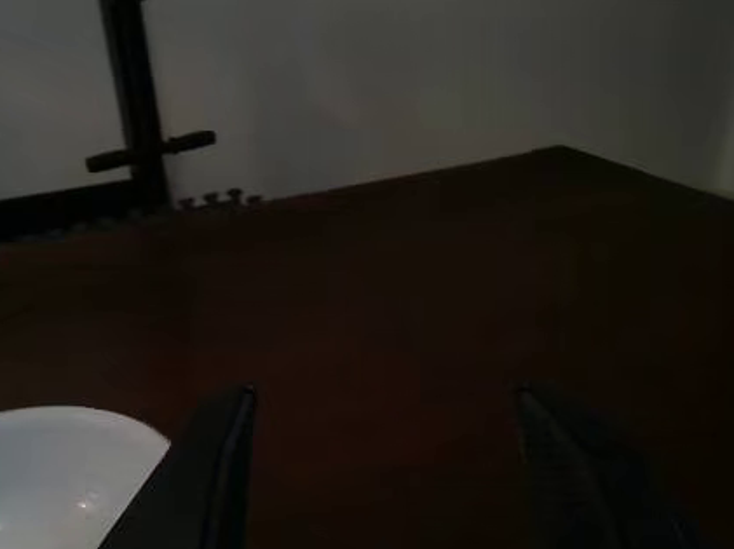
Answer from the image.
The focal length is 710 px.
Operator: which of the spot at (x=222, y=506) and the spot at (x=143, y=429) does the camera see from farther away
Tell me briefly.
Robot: the spot at (x=143, y=429)
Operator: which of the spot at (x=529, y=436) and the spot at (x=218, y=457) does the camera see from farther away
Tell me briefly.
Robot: the spot at (x=529, y=436)
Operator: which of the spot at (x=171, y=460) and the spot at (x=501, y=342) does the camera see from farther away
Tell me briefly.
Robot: the spot at (x=501, y=342)
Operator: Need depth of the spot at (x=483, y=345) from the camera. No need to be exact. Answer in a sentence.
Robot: The camera is 392 millimeters from the spot at (x=483, y=345).
